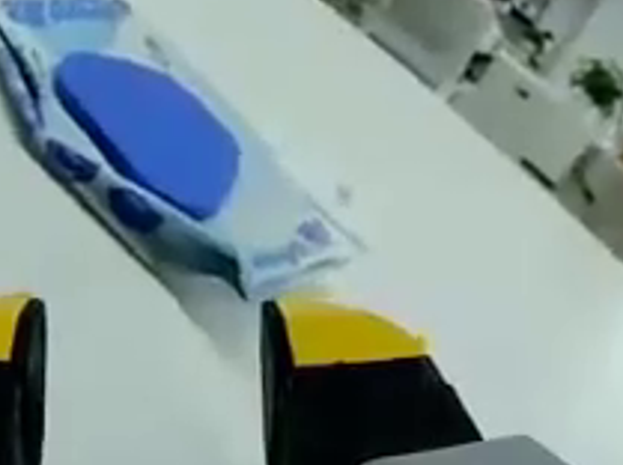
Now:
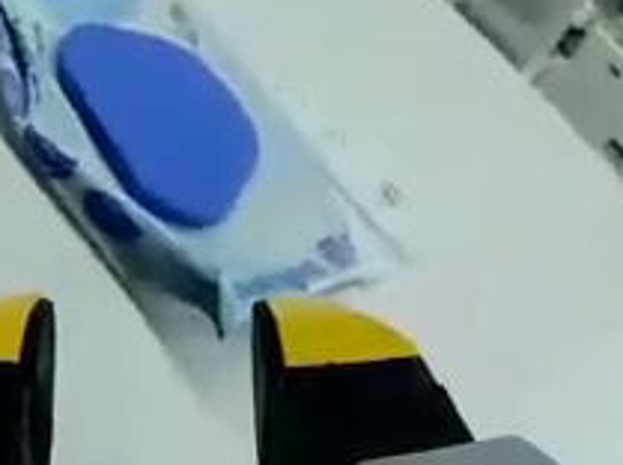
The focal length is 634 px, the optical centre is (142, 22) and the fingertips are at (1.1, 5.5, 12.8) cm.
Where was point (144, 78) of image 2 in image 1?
[134, 97]
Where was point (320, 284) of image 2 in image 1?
[306, 261]
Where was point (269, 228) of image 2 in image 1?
[259, 216]
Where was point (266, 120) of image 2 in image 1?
[240, 131]
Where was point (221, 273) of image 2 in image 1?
[237, 249]
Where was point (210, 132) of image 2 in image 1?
[197, 140]
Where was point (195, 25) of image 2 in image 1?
[166, 52]
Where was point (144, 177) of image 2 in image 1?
[150, 178]
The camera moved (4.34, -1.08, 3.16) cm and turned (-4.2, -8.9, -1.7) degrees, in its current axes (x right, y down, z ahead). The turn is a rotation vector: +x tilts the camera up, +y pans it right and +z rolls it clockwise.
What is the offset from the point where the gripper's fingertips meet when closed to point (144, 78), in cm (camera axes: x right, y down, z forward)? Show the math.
Same point in image 1: (134, 97)
Lens distortion: small
Corrected for the turn = (134, 97) rotated by (4.2, 8.9, 1.7) degrees = (231, 52)
Shift in x = 231 - 144 = 87 px
Pixels from centre = 231 - 142 = 89 px
Depth = (focal length × move right - pixels from centre × move ahead) / shift = (634 × 4.34 - 89 × 3.16) / 87 = (2751.56 - 281.24) / 87 = 2470.32 / 87 = 28.4 cm
Right of the camera = (x - centre x) × depth / focal length = (144 - 142) × 28.4 / 634 = 0.1 cm
Down from the camera = (y - centre y) × depth / focal length = (78 - 22) × 28.4 / 634 = 2.5 cm
From the fingertips = (right, down, depth) - fingertips = (0.1, 2.5, 28.4) - (1.1, 5.5, 12.8) = (-1.0, -3.0, 15.6) cm
Between the fingers? no
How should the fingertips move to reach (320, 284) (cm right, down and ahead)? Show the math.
Same point in image 1: (306, 261)
Lens distortion: noticeable, but triangulation still works here
Corrected for the turn = (306, 261) rotated by (4.2, 8.9, 1.7) degrees = (404, 227)
Shift in x = 404 - 320 = 84 px
Pixels from centre = 404 - 142 = 262 px
Depth = (focal length × move right - pixels from centre × move ahead) / shift = (634 × 4.34 - 262 × 3.16) / 84 = (2751.56 - 827.92) / 84 = 1923.64 / 84 = 22.9 cm
Right of the camera ≈ 7.0 cm
Down from the camera ≈ 10.4 cm
From the fingertips = (right, down, depth) - fingertips = (7.0, 10.4, 22.9) - (1.1, 5.5, 12.8) = (5.9, 4.9, 10.1) cm
Between the fingers? no
